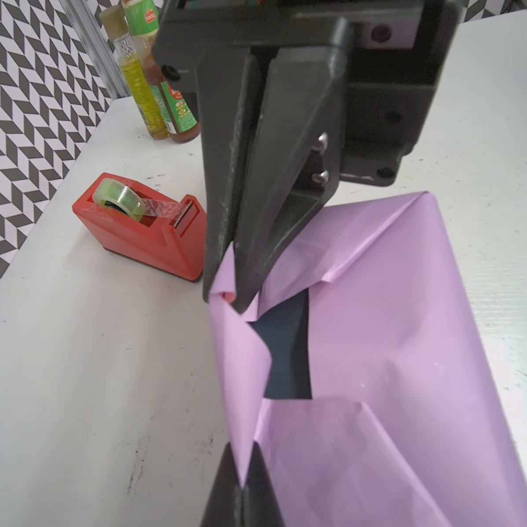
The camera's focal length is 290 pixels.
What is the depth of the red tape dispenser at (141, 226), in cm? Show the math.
True size: about 7.7 cm
Edge pixels: (130, 258), (155, 190)
Apparent size = sqrt((155 - 130)^2 + (258 - 190)^2) = 72 px
Depth = focal length * true size / apparent size = 290 * 7.7 / 72 = 31.0 cm
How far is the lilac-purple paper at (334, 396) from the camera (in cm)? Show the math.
True size: about 8.6 cm
Edge pixels: (228, 431), (482, 350)
Apparent size = sqrt((482 - 228)^2 + (431 - 350)^2) = 267 px
Depth = focal length * true size / apparent size = 290 * 8.6 / 267 = 9.3 cm
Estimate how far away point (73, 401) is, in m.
0.277
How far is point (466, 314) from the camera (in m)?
0.101
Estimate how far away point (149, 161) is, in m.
0.473
